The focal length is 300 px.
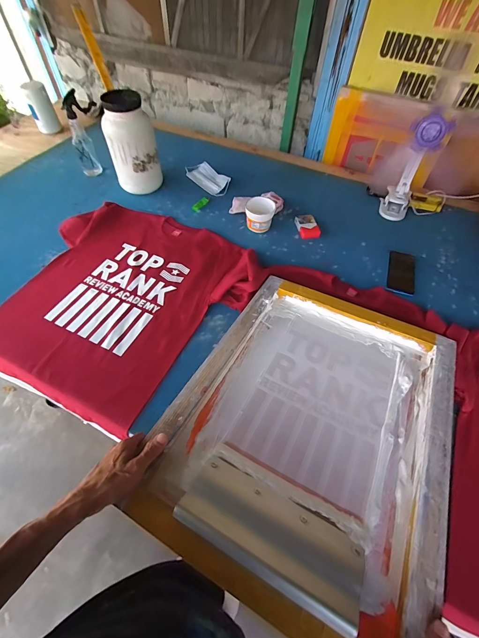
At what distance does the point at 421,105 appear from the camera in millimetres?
1028

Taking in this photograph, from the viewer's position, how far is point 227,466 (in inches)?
19.04

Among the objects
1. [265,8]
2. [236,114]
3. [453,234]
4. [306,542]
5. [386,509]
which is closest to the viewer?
[306,542]

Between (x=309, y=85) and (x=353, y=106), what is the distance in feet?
0.80

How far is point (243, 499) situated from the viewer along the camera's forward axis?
43.8cm

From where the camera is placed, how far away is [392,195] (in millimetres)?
1028

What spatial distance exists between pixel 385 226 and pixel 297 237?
0.32 metres

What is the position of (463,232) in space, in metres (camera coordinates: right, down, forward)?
(0.738, -0.287, 0.982)

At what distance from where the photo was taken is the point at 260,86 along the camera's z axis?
4.268ft

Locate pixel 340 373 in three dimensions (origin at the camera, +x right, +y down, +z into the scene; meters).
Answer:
(0.218, 0.117, 0.641)

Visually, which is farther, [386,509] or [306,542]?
[386,509]

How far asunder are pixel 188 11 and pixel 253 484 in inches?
69.85

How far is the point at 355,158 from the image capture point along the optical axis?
1.24m

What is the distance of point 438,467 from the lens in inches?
18.99

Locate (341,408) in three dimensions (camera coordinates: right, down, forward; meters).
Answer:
(0.201, 0.177, 0.587)

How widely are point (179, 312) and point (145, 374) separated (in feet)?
0.60

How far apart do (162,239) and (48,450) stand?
1.18 meters

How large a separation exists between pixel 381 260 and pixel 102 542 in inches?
57.15

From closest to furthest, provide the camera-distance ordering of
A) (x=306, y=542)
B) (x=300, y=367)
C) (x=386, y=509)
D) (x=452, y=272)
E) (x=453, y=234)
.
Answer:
(x=306, y=542), (x=386, y=509), (x=300, y=367), (x=452, y=272), (x=453, y=234)

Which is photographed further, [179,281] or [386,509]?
[179,281]

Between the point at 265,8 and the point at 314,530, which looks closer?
the point at 314,530

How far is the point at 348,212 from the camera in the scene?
1049 millimetres

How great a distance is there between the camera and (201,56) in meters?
1.35
